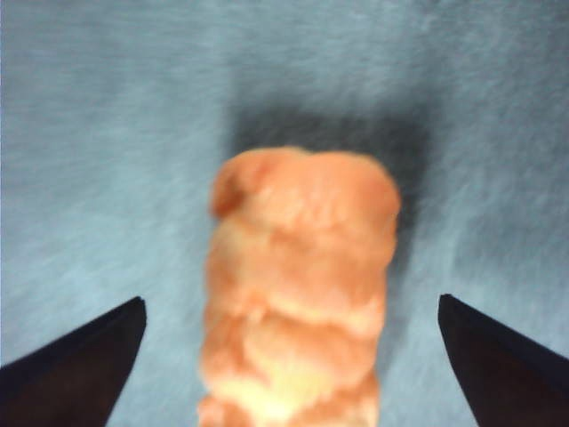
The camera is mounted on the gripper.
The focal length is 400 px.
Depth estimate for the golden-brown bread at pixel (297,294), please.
roughly 10.4 centimeters

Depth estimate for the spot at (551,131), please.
roughly 12.8 centimeters

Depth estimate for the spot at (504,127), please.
roughly 13.1 centimeters

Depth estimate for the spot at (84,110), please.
roughly 15.9 centimeters

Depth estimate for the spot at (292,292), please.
roughly 10.4 centimeters

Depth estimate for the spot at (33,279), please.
roughly 17.8 centimeters

